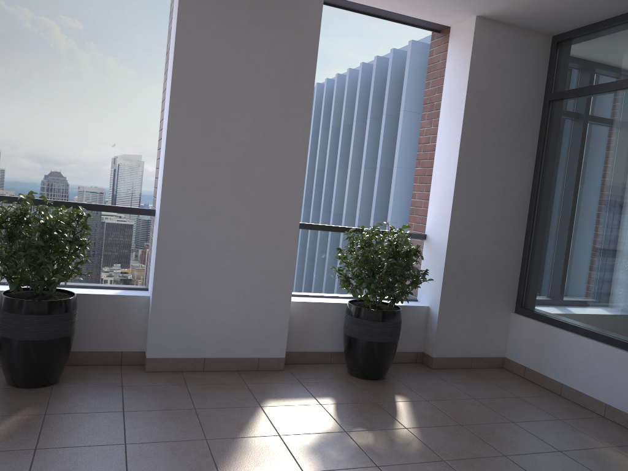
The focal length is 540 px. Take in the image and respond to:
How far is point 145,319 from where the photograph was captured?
384cm

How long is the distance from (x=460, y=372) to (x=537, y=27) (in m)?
2.92

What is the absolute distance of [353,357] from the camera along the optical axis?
160 inches

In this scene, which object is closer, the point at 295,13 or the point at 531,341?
the point at 295,13

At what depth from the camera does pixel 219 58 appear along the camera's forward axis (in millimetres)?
3689

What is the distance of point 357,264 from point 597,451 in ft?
6.21

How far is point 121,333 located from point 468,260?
9.15 feet

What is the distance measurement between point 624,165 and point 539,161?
80 centimetres

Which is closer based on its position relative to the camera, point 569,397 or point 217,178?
point 217,178

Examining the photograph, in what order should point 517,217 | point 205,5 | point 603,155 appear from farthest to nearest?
point 517,217 → point 603,155 → point 205,5

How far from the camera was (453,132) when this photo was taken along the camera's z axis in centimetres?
452

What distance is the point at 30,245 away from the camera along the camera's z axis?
3.17 meters

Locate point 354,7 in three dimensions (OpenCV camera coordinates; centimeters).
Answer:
(33, -187, 447)

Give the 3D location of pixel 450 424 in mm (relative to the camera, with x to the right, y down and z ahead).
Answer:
(856, 1182, 3410)

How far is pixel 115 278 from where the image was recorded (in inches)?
155

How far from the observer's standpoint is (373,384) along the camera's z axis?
3.99 metres

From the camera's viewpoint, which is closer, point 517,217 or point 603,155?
point 603,155

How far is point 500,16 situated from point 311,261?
8.09ft

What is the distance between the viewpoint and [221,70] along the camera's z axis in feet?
12.1

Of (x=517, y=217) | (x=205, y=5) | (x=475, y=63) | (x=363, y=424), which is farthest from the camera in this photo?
(x=517, y=217)

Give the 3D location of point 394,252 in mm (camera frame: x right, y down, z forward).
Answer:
(579, 126, 3935)

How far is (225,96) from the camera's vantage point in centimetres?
373

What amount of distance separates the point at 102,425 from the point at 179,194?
1533mm
